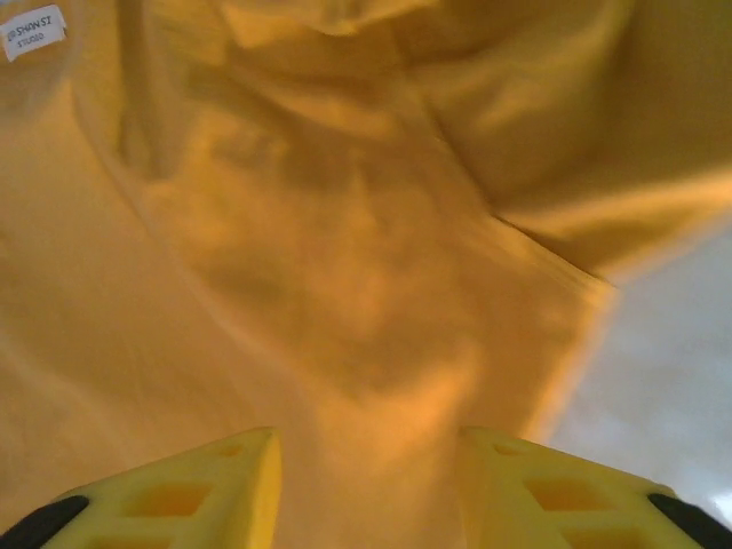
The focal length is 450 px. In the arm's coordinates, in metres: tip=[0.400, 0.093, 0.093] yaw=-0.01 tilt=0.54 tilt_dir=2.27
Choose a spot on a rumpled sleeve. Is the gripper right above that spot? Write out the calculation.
Rumpled sleeve: at (572, 114)
Spot straight below the gripper: (441, 367)
Gap right in the picture ≈ 0.042 m
Gap up in the picture ≈ 0.086 m
Picture right, in the arm's axes = (cos(yaw), sin(yaw)) = (cos(-0.01), sin(-0.01)) = (1.000, -0.010)
Picture up, in the arm's axes = (-sin(yaw), cos(yaw)) = (0.010, 1.000)
Move = gap right * picture right + gap up * picture up = 0.042 * (1.000, -0.010) + 0.086 * (0.010, 1.000) = (0.043, 0.086) m
Goal = tip + move = (0.400, 0.093) + (0.043, 0.086) = (0.443, 0.179) m
Distance to move = sqrt(0.043^2 + 0.086^2) = 0.096 m
Lined up (within 0.02 m)? 0.096 >= 0.02, so no
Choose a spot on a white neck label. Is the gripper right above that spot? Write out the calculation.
White neck label: at (33, 30)
Spot straight below the gripper: (441, 367)
Gap right in the picture ≈ -0.206 m
Gap up in the picture ≈ 0.153 m
Picture right, in the arm's axes = (cos(yaw), sin(yaw)) = (cos(-0.01), sin(-0.01)) = (1.000, -0.010)
Picture up, in the arm's axes = (-sin(yaw), cos(yaw)) = (0.010, 1.000)
Move = gap right * picture right + gap up * picture up = -0.206 * (1.000, -0.010) + 0.153 * (0.010, 1.000) = (-0.204, 0.155) m
Goal = tip + move = (0.400, 0.093) + (-0.204, 0.155) = (0.196, 0.248) m
Distance to move = sqrt((-0.204)^2 + 0.155^2) = 0.256 m
Lined up (within 0.02 m)? 0.256 >= 0.02, so no
